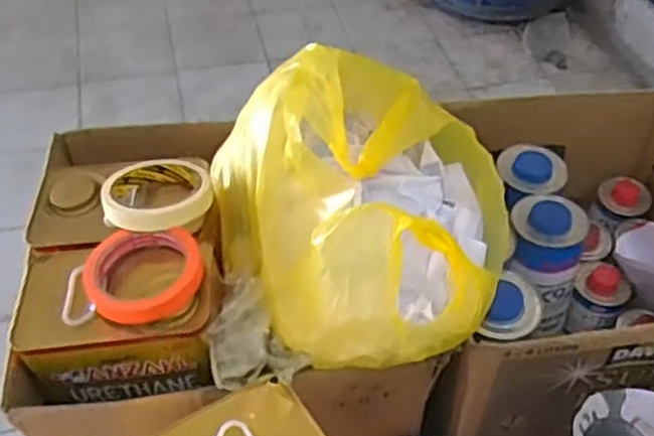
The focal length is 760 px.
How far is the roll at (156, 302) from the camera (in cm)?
66.3
